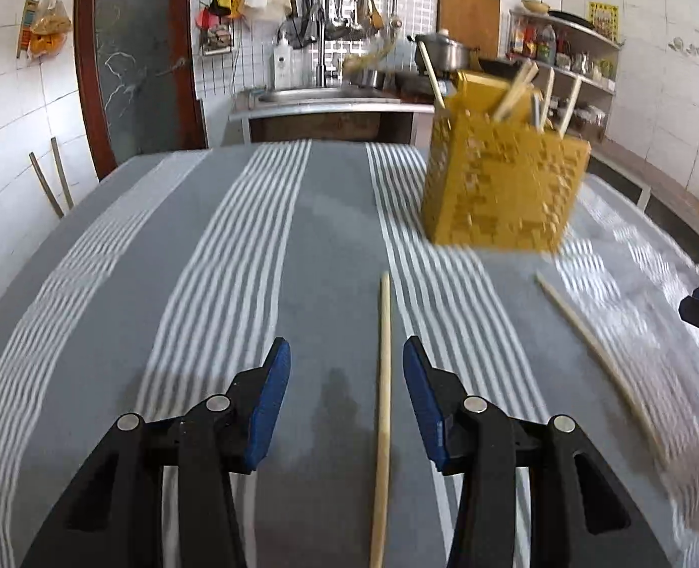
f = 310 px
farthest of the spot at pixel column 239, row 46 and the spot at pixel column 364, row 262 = spot at pixel column 239, row 46
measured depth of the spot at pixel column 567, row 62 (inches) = 44.8
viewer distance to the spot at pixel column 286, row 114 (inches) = 32.9
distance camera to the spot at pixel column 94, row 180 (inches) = 46.3
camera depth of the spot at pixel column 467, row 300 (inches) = 9.3
